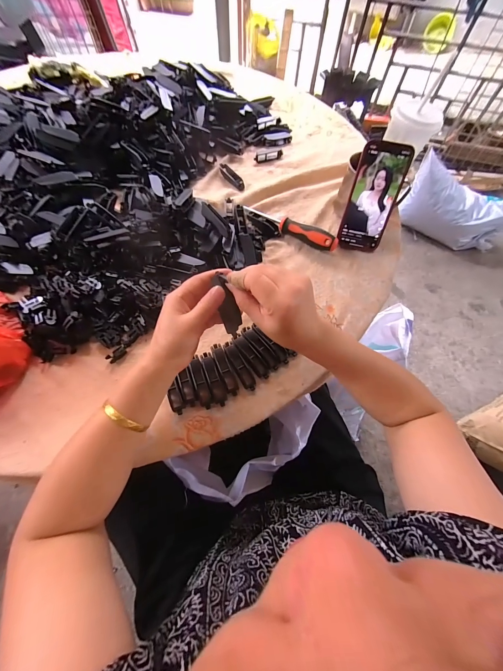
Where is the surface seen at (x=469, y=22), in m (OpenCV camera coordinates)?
(0.943, -1.353, 1.125)

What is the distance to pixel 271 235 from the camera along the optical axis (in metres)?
0.479

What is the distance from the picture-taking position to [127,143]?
19.68 inches

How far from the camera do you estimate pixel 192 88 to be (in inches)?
22.10

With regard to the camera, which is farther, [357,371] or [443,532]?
[357,371]

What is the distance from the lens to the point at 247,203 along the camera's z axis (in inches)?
20.13

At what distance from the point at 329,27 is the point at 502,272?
151.0cm

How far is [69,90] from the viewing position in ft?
2.119

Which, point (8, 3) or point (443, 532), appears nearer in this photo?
point (443, 532)

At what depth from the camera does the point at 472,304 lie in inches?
47.29

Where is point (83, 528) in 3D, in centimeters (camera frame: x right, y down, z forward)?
(-16.1, 18.5, 24.9)

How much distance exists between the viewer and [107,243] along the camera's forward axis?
1.328ft

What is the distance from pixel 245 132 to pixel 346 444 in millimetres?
714

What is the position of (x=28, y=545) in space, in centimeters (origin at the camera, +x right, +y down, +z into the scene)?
(-20.1, 18.9, 23.4)

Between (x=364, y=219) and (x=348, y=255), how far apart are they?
0.063 m

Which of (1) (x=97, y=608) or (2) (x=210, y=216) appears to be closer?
(1) (x=97, y=608)

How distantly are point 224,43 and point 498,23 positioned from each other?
126.6cm

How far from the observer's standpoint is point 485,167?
1377mm

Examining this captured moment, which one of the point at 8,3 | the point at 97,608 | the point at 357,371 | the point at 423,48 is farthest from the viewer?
the point at 423,48

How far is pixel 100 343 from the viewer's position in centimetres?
37.2

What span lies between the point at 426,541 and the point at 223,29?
2.181m

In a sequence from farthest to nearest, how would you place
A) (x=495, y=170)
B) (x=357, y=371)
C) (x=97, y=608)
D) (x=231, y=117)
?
(x=495, y=170) > (x=231, y=117) > (x=357, y=371) > (x=97, y=608)

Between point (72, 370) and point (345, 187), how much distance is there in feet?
1.773
